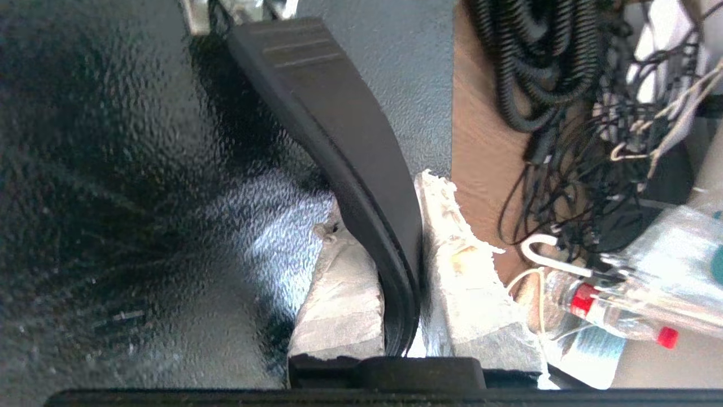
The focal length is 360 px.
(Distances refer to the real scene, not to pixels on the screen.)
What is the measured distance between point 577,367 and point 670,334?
36.5 cm

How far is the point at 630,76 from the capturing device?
0.591 m

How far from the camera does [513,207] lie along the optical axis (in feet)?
1.993

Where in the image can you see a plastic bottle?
(615, 300)

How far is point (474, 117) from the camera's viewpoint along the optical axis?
0.488 m

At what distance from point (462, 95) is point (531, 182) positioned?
243 millimetres

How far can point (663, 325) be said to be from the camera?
1.993ft

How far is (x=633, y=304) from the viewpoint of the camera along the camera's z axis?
554mm

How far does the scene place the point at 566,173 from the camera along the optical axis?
65.6 centimetres

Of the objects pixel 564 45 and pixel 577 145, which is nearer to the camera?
pixel 564 45

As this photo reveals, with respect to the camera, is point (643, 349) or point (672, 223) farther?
point (643, 349)

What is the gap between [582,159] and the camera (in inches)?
25.48

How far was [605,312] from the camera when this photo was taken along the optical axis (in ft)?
2.085

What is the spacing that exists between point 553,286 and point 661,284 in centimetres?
20.9

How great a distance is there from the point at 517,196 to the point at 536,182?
0.052 meters

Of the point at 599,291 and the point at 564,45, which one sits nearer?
the point at 564,45

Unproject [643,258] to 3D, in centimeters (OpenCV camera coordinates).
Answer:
(42.0, 7.9, 53.8)

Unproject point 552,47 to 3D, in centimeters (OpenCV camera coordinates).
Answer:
(24.8, -20.6, 47.0)
